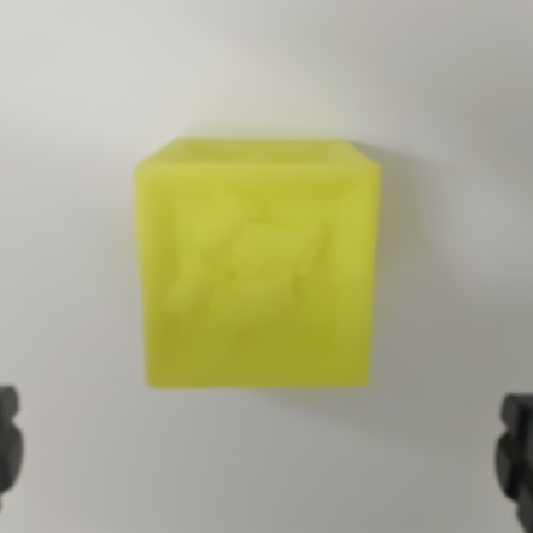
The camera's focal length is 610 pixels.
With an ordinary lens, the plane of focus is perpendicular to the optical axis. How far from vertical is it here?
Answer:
74 deg
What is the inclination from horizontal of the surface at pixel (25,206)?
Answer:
0 deg
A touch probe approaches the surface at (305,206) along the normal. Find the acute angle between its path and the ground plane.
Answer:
86 deg
